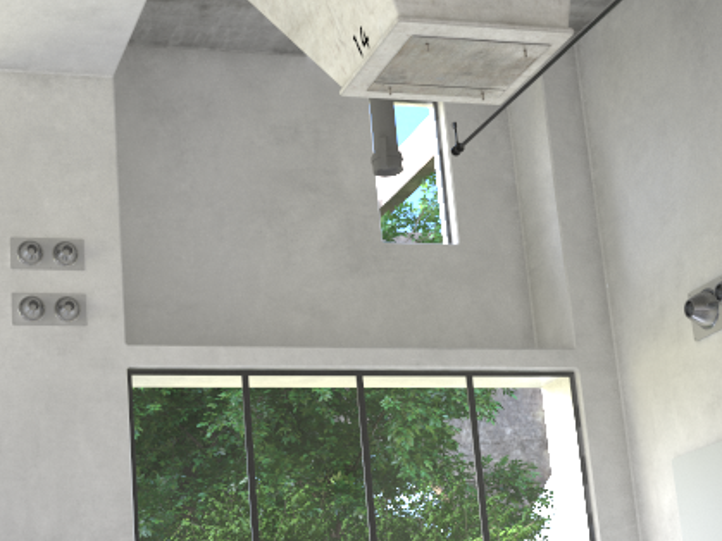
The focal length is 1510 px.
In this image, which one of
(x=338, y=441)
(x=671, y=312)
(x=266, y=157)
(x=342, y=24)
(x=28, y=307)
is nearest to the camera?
(x=342, y=24)

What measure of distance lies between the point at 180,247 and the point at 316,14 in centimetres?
497

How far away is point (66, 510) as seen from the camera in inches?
515

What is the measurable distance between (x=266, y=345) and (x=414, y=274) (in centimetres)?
184

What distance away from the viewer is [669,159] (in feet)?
48.2

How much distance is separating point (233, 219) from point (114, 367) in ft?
7.95

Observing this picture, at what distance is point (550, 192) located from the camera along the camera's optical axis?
15.9 metres

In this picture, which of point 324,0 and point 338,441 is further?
point 338,441

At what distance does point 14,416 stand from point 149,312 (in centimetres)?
205

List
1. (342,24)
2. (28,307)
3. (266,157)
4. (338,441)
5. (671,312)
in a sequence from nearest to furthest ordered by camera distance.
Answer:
1. (342,24)
2. (28,307)
3. (671,312)
4. (266,157)
5. (338,441)

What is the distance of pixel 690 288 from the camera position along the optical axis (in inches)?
562

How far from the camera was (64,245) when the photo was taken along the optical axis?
13.7 meters

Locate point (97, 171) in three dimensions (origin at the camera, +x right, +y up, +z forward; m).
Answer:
(-2.49, 0.93, 14.17)

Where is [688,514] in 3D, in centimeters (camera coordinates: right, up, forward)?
(298, -224, 1411)

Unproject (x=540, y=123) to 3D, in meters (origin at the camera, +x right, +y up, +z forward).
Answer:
(1.86, 1.53, 16.20)

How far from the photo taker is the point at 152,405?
32031mm

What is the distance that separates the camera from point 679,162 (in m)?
14.5

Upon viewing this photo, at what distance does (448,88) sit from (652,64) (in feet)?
16.4

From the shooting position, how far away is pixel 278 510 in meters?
30.2

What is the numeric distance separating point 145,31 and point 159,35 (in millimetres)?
168

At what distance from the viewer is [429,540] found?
32.9 meters

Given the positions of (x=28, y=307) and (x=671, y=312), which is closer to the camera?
(x=28, y=307)

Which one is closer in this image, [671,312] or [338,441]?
[671,312]
